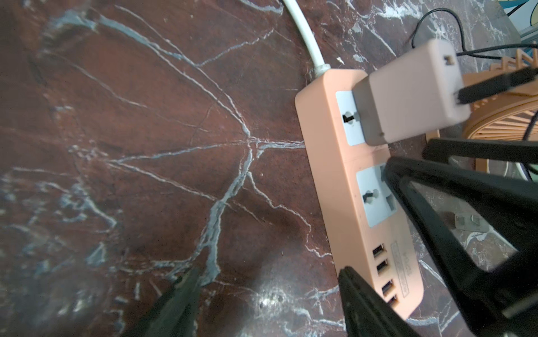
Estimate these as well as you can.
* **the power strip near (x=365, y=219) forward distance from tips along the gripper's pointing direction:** 2.8cm
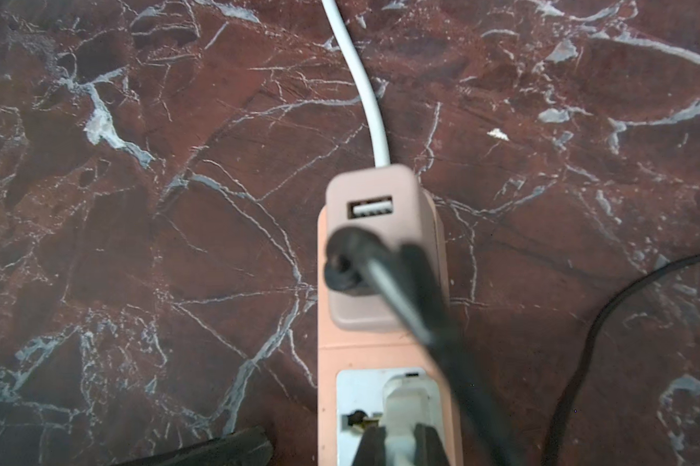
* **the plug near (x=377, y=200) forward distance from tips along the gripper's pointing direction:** 4.8cm
